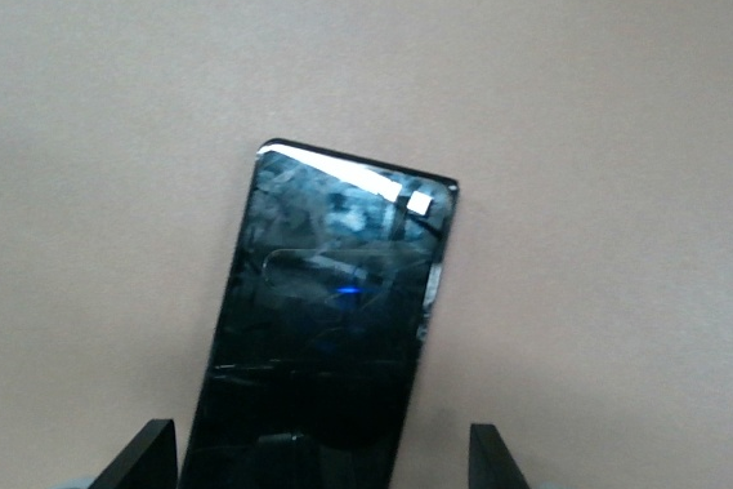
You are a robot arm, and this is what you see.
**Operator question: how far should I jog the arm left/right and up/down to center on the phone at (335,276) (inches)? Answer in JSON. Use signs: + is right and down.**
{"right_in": 0.1, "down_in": -2.0}

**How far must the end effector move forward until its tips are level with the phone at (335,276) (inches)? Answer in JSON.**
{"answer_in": 0.5}

